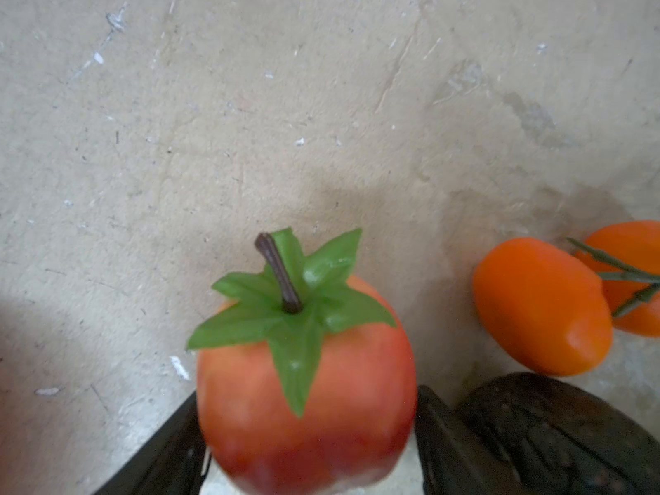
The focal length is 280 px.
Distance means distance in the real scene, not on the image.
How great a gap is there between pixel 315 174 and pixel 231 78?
0.156ft

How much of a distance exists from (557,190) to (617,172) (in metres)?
0.04

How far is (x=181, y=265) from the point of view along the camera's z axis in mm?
100

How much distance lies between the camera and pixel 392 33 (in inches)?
4.76

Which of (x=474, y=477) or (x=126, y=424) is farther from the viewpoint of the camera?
(x=126, y=424)

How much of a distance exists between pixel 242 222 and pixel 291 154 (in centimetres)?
3.2

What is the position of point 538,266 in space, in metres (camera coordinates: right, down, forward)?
(0.064, 0.006, 0.092)

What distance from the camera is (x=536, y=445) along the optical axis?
0.08m

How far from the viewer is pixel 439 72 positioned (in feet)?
0.41

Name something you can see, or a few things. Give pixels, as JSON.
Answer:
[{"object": "apple", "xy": [342, 386]}]

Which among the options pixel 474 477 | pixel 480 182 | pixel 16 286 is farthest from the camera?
pixel 480 182

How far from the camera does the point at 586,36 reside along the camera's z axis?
142mm

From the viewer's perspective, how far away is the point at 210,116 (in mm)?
104

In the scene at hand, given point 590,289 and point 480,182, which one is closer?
point 590,289

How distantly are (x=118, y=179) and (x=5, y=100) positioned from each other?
1.77 inches

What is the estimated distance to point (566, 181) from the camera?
0.14m

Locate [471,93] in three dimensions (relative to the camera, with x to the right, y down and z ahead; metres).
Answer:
(0.062, -0.064, 0.128)

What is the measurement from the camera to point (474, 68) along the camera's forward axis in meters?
0.13
